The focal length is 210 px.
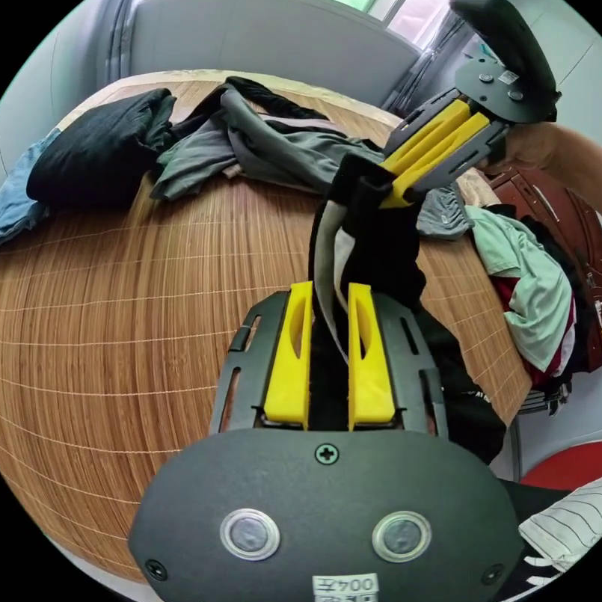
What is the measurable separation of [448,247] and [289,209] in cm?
37.6

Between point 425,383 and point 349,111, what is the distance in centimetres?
91.9

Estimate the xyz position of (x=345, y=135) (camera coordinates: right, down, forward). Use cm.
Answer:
(9.2, -38.1, 38.9)

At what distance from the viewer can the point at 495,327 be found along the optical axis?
353mm

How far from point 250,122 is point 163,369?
32.9 centimetres

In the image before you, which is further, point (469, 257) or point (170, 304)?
point (469, 257)

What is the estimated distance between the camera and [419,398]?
6.2 centimetres

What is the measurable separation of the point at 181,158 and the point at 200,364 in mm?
264

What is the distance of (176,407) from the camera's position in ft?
0.54

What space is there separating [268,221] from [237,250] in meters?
0.06

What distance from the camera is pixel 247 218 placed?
10.38 inches

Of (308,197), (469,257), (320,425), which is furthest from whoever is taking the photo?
(469,257)

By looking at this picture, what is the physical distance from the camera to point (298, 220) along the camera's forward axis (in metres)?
0.29

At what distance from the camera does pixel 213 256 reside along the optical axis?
0.758 feet

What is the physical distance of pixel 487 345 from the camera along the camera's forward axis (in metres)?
0.32

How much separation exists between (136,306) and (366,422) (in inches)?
9.11

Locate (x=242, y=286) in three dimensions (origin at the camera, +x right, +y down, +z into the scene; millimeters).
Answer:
(-64, -15, 228)

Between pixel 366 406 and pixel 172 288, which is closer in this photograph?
pixel 366 406

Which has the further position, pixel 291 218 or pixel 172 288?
pixel 291 218

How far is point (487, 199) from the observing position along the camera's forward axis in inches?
25.80

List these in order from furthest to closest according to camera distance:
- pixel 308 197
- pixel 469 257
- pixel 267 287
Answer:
pixel 469 257
pixel 308 197
pixel 267 287

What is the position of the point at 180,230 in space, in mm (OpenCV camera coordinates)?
(-150, -83, 230)

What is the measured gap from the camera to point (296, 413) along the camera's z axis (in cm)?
6.4
